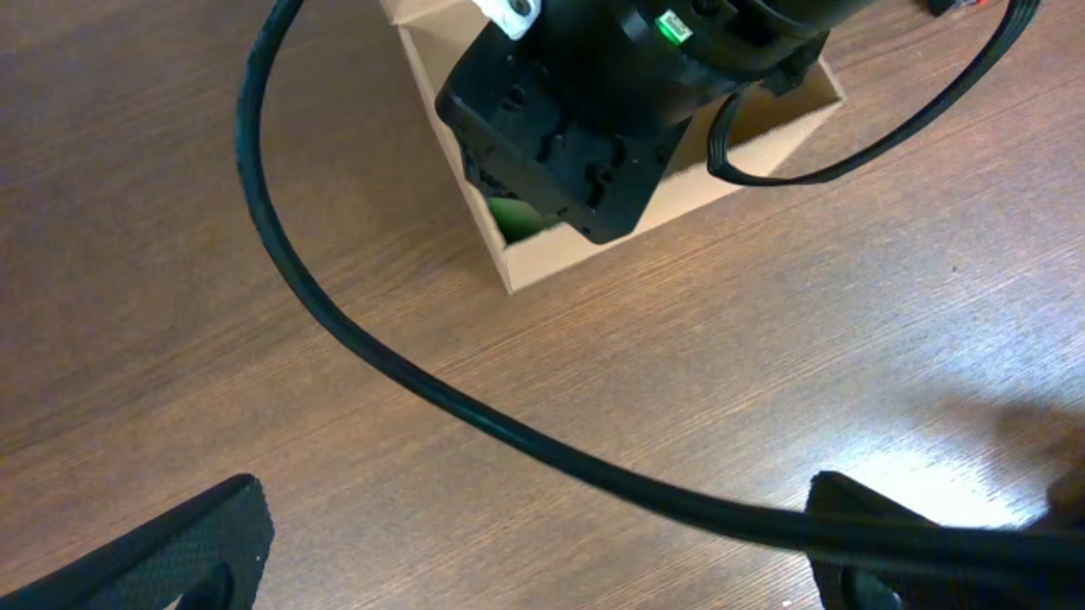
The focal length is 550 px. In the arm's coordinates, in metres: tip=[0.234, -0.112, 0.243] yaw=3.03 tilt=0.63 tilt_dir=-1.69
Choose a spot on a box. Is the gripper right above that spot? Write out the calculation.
Box: at (438, 24)
Spot straight below the gripper: (538, 432)
Error right in the image ≈ -0.055 m
Error up in the image ≈ 0.215 m
Image right, in the arm's axes = (cos(yaw), sin(yaw)) = (cos(3.03), sin(3.03)) = (-0.994, 0.111)
Image up, in the arm's axes = (-sin(yaw), cos(yaw)) = (-0.111, -0.994)
Move = error right × image right + error up × image up = -0.055 × (-0.994, 0.111) + 0.215 × (-0.111, -0.994) = (0.031, -0.220) m
Target = tip + move = (0.234, -0.112) + (0.031, -0.220) = (0.265, -0.332) m
Length of the move = √(0.031² + (-0.220)²) = 0.222 m
Lined up (within 0.02 m)? 0.222 ≥ 0.02, so no
